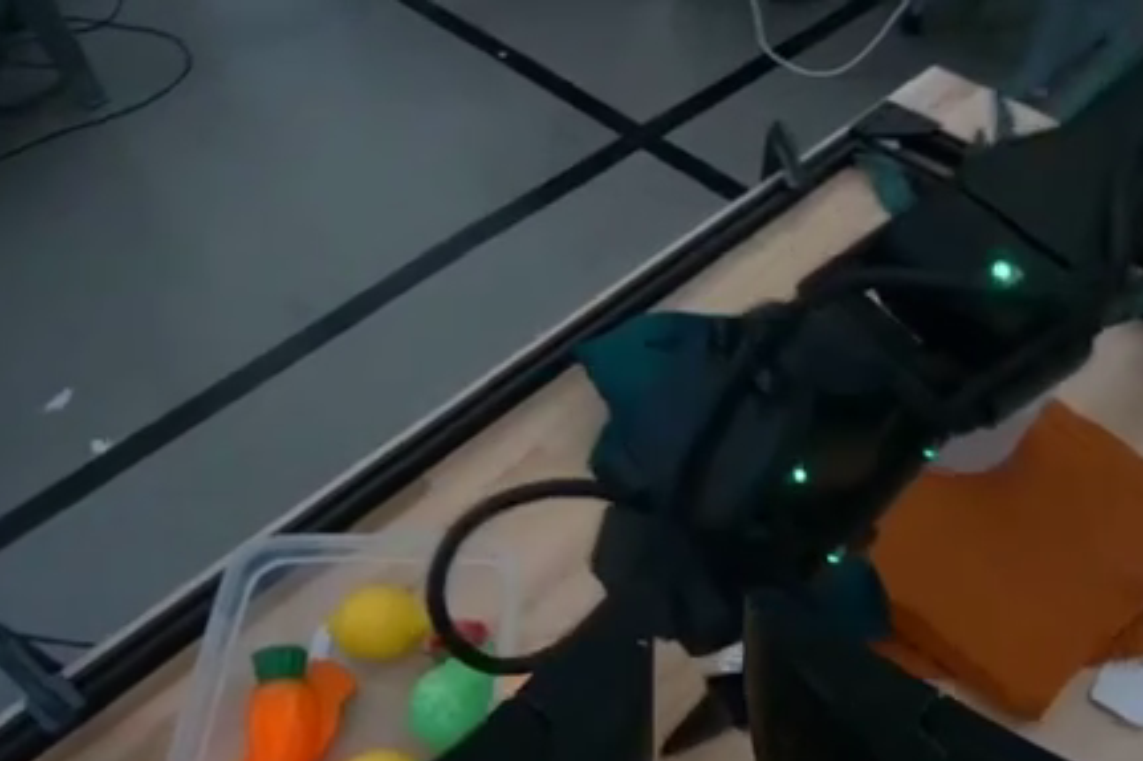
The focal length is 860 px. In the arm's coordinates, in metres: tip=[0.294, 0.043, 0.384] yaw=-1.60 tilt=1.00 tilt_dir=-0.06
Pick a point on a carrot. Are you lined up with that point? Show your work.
Carrot: pixel (287, 719)
Where the gripper would land if lowered straight down: below the picture
Gap right in the picture: about -0.182 m
Gap up in the picture: about 0.134 m
Picture right, in the arm's axes = (cos(yaw), sin(yaw)) = (cos(-1.60), sin(-1.60)) = (-0.029, -1.000)
Picture up, in the arm's axes = (-sin(yaw), cos(yaw)) = (1.000, -0.029)
Move = gap right * picture right + gap up * picture up = -0.182 * (-0.029, -1.000) + 0.134 * (1.000, -0.029) = (0.139, 0.178) m
New position = tip + move = (0.294, 0.043) + (0.139, 0.178) = (0.433, 0.221) m
Distance to move = sqrt(0.139^2 + 0.178^2) = 0.226 m
Lined up (within 0.02 m)? 0.226 >= 0.02, so no
